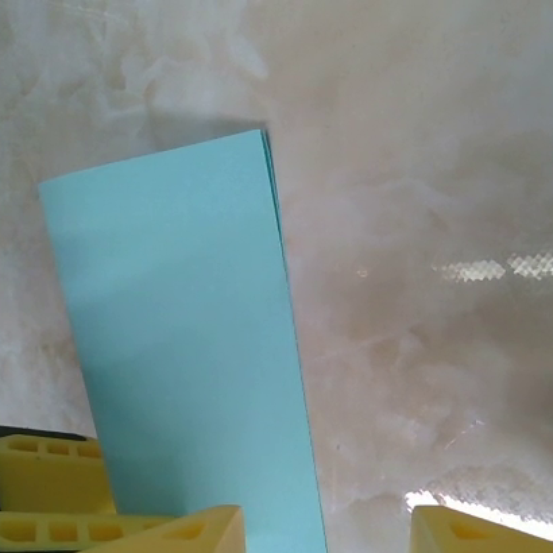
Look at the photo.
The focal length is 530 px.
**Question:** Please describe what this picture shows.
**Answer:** A folded sheet of teal paper or card lies on a glossy, marbled beige surface, with yellow gripper parts visible along the bottom edge.

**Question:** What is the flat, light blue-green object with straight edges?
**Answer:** A folded piece of paper or card

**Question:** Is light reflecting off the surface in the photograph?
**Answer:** Yes, bright reflections are visible on the surface.

**Question:** In order to align with the paper at pixel x=184, y=339, should the arm translate left or right?
**Answer:** left

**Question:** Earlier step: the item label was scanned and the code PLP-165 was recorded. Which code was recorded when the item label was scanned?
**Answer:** The recorded code was PLP-165.

